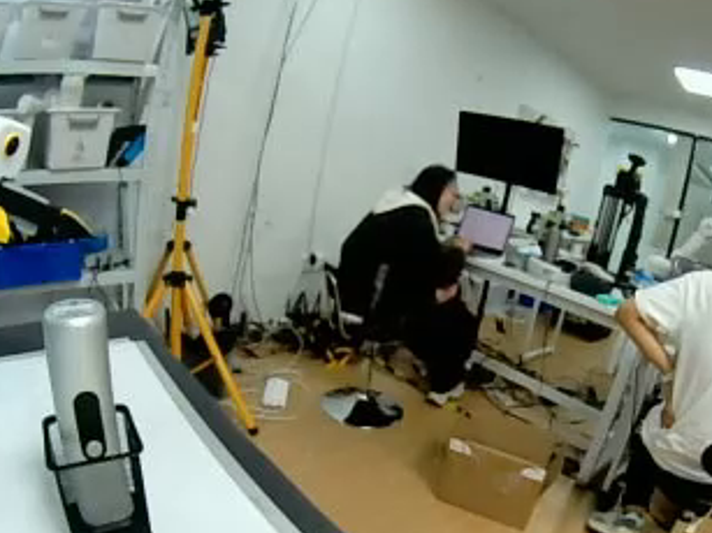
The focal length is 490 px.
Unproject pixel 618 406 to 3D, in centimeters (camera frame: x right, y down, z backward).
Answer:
(102.2, 53.4, -166.3)

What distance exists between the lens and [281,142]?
2.860m

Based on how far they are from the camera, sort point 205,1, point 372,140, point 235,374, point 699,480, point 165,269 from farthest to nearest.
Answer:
1. point 372,140
2. point 235,374
3. point 165,269
4. point 205,1
5. point 699,480

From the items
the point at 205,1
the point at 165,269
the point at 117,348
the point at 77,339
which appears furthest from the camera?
the point at 165,269

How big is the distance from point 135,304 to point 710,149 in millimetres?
5632

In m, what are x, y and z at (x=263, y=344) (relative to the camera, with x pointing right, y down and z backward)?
(-0.548, 0.438, -2.809)

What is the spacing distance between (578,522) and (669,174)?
15.508 feet

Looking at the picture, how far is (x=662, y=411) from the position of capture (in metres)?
1.167

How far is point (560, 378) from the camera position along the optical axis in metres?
2.930

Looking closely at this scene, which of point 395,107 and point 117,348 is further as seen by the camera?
point 395,107

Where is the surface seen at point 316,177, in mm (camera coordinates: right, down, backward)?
(-258, -567, -3072)

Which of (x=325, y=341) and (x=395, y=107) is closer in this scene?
(x=325, y=341)

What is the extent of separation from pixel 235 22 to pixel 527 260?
203.6 centimetres

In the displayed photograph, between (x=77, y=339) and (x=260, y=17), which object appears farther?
(x=260, y=17)

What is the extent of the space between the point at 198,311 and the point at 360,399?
851mm

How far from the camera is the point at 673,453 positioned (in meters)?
1.067

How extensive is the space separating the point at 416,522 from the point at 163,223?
6.282 ft

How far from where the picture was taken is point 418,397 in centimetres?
237.7

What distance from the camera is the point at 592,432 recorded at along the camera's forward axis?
2.155m

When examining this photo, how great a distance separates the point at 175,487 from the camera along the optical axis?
414mm

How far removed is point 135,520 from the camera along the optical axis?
33.2 centimetres

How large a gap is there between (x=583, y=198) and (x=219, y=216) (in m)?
4.239

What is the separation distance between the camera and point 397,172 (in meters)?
3.478
